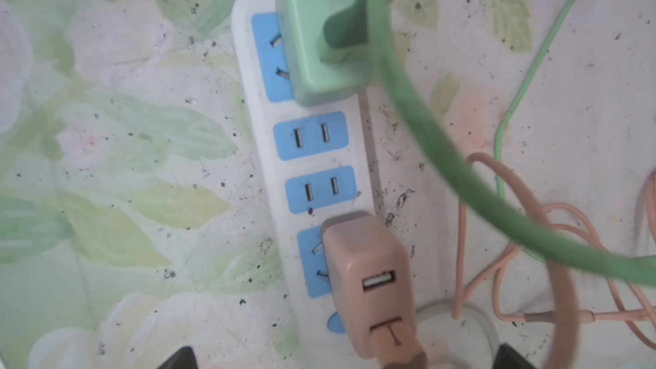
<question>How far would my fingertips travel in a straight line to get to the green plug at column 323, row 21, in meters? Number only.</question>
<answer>0.100</answer>
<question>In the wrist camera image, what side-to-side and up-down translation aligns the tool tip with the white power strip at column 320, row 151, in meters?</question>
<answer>left 0.013 / up 0.041</answer>
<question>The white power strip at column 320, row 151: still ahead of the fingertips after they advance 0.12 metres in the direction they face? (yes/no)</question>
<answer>No</answer>
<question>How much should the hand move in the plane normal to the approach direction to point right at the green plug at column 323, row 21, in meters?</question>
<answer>left 0.008 / up 0.090</answer>
